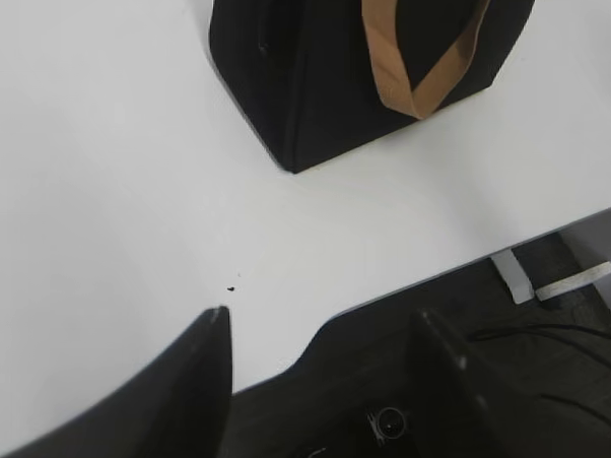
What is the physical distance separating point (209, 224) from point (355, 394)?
787mm

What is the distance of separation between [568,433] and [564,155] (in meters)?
0.474

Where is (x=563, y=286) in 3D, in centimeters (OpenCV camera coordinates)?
(63.1, 14.1, 123.0)

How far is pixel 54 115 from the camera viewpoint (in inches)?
16.67

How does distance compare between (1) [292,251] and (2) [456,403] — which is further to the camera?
(1) [292,251]

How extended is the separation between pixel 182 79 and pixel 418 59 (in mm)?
214

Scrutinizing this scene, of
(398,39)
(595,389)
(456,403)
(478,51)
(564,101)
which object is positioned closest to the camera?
(456,403)

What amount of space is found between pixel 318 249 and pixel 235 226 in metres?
0.069

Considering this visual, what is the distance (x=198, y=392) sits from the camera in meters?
0.091

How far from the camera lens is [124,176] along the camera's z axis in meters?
0.410

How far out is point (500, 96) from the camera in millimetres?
504

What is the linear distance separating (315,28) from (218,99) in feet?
0.510

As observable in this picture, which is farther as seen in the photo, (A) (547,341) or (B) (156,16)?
(A) (547,341)

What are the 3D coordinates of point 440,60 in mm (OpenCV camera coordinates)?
(115, -143, 419)

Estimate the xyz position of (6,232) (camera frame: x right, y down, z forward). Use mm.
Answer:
(-221, 2, 376)

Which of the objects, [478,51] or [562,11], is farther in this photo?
[562,11]

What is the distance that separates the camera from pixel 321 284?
15.45 inches

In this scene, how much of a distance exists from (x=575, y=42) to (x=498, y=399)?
0.592 meters

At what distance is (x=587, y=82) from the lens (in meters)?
0.527

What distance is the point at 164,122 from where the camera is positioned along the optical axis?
43.8 cm

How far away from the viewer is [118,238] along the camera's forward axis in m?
0.387

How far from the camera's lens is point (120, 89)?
44.5 cm

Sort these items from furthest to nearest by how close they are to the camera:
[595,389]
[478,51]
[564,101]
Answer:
[595,389] > [564,101] > [478,51]
